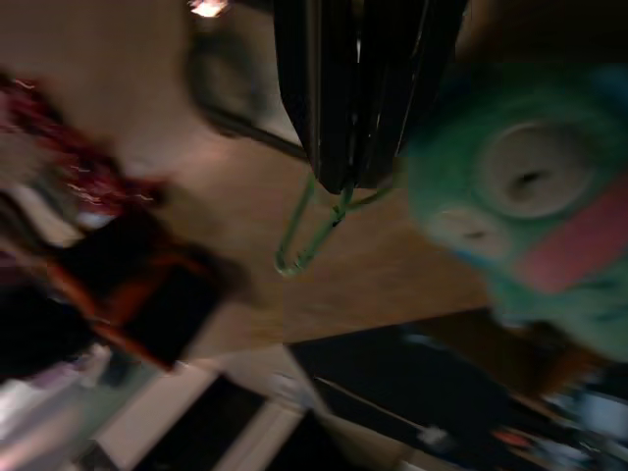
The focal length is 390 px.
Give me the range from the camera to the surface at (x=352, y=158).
Roughly 8.8 cm.

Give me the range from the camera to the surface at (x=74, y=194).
Roughly 42.7 cm.

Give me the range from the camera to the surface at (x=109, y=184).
Roughly 36.3 cm.

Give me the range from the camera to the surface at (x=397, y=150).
Roughly 8.3 cm.

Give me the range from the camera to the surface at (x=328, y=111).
Roughly 7.2 cm.

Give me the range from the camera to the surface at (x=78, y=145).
Roughly 35.4 cm.

